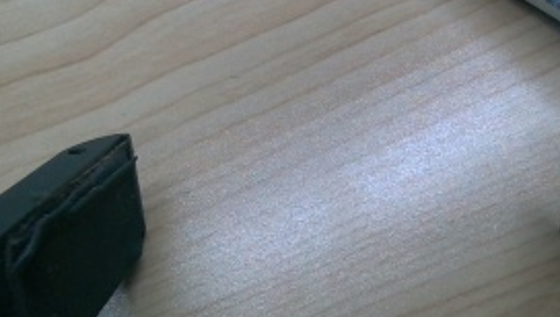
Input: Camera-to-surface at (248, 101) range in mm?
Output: 115 mm
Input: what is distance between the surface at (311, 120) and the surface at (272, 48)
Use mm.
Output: 24 mm
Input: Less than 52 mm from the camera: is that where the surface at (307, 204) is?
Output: no
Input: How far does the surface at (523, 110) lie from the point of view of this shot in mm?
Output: 109 mm
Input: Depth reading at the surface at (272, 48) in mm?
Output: 121 mm
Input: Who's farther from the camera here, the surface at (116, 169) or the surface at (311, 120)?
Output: the surface at (311, 120)
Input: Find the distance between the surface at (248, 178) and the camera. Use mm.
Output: 108 mm
